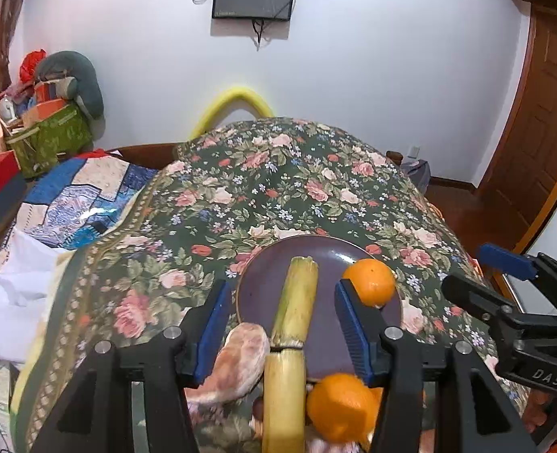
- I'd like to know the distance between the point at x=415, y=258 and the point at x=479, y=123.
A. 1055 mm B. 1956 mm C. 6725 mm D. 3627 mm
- B
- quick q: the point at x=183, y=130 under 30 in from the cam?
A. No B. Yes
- A
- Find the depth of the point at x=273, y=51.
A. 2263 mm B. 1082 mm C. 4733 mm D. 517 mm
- B
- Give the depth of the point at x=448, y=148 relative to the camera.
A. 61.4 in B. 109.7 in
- A
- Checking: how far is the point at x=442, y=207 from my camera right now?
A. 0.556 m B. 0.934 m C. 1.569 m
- C
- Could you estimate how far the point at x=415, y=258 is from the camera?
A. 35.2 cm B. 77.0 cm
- A
